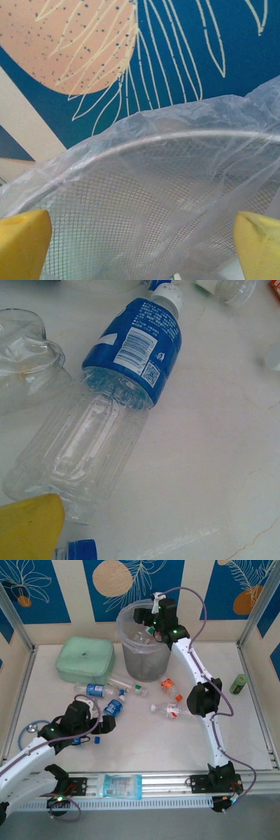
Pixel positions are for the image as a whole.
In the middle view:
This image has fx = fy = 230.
Q1. Question for the scene: gripper goes 19 centimetres ahead in its facing direction — is the blue-label bottle @ <126, 355> still beyond it? Answer in JSON.
A1. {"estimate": false}

Q2. Does the direction the gripper faces take it within 2.6 centimetres of the blue-label bottle @ <126, 355>? Answer in JSON.
A2. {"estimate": false}

Q3. left or right of the gripper, the loose blue cap @ <79, 550>? Answer in JSON.
A3. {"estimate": "left"}

Q4. Along the tool's pointing axis, how far past the tip is the loose blue cap @ <79, 550>? In centimetres, please. Answer in JSON.
A4. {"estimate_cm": 2.5}

